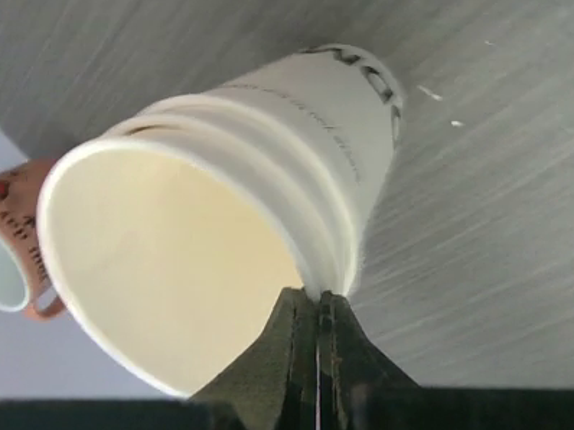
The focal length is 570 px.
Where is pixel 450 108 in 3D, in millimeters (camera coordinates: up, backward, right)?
(46, -244, 71)

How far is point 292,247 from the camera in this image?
0.139 metres

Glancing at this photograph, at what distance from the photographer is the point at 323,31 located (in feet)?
0.829

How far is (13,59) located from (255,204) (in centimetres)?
27.4

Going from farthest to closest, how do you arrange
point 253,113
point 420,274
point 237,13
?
1. point 420,274
2. point 237,13
3. point 253,113

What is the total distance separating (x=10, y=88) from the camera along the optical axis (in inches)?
14.23

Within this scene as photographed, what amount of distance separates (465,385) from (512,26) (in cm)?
21.6

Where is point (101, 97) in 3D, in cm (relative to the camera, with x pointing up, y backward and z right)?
(6.7, -33.1, -10.5)

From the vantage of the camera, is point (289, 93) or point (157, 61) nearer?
point (289, 93)

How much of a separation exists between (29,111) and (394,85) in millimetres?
239

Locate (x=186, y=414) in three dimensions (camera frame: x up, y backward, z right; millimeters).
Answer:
(-12, -34, -6)

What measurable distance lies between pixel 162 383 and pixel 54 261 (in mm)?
49

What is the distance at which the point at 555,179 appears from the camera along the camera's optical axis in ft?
0.784

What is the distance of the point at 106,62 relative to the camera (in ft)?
1.039

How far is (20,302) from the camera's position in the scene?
1.034ft

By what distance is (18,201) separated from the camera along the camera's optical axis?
0.989ft

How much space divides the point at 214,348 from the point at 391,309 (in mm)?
156

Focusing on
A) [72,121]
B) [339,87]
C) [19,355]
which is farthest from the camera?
[19,355]

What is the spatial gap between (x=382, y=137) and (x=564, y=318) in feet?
0.464

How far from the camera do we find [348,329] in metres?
0.110

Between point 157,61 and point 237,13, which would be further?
point 157,61

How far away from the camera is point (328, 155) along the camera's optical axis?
0.163 meters

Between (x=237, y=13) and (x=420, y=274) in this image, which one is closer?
(x=237, y=13)
